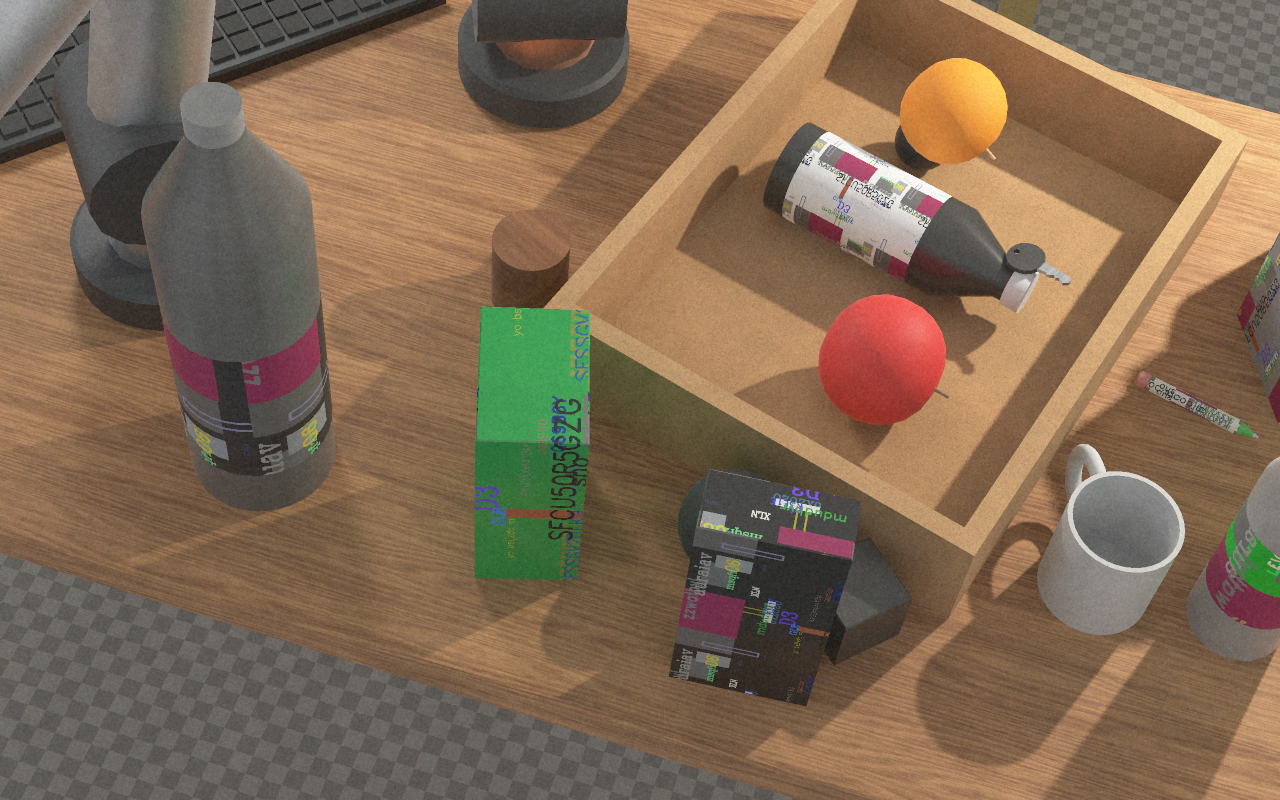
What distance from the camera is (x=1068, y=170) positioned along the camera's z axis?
1.411m

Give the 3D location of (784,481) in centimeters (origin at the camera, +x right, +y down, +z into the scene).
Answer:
(8.7, 4.9, 119.9)

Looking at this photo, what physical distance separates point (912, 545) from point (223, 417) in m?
0.405

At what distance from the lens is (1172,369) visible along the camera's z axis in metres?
1.321

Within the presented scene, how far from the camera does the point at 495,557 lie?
1.173 m

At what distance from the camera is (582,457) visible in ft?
3.562

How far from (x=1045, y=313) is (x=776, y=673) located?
1.155 feet

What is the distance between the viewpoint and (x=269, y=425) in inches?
44.79

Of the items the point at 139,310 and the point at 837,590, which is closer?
the point at 837,590

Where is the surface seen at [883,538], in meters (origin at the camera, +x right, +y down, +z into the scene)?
(0.144, 0.082, 1.181)

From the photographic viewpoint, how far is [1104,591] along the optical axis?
45.72 inches

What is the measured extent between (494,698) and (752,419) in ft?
0.734

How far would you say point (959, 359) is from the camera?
1.309 metres

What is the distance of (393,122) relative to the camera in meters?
1.396

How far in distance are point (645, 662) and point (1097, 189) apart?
1.632 ft

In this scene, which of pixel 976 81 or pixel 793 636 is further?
pixel 976 81

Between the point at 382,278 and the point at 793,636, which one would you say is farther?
the point at 382,278

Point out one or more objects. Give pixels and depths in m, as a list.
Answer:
- cube [867, 605]: 1.149 m
- box [531, 442]: 1.073 m
